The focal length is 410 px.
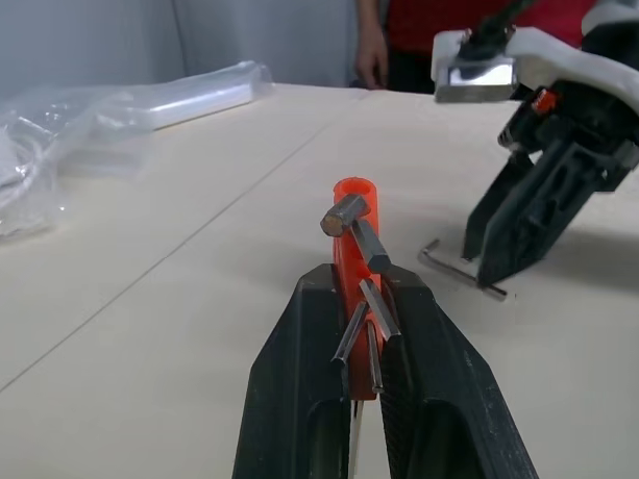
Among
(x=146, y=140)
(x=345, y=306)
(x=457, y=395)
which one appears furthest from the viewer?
(x=146, y=140)

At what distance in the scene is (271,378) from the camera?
6.3cm

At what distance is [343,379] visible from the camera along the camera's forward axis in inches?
2.39

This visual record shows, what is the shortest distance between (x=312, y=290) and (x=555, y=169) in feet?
0.509

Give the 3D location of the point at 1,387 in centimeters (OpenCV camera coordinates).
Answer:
(-17.2, 8.1, 21.8)

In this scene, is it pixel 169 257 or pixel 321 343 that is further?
pixel 169 257

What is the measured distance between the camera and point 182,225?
1.160 feet

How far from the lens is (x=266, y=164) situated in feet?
1.497

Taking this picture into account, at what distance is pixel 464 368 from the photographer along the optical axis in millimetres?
64

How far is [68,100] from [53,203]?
12.3 cm

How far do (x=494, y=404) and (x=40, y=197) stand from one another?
16.06 inches

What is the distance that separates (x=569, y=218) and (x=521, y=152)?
0.150 feet

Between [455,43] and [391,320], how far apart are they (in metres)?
0.165

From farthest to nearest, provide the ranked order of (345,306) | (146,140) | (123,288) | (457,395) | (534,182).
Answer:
1. (146,140)
2. (123,288)
3. (534,182)
4. (345,306)
5. (457,395)

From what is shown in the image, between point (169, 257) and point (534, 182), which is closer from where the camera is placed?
point (534, 182)

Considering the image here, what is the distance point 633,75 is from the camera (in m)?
0.179

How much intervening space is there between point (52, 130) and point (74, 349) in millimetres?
244

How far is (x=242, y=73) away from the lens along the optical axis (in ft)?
2.325

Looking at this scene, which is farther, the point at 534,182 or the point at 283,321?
the point at 534,182

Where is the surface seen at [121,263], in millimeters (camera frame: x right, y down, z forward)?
(-150, 19, 309)

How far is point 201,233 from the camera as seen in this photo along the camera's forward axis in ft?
1.119

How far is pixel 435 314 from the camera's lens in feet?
0.240

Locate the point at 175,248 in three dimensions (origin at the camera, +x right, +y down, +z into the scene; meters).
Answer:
(-0.114, 0.007, 0.325)
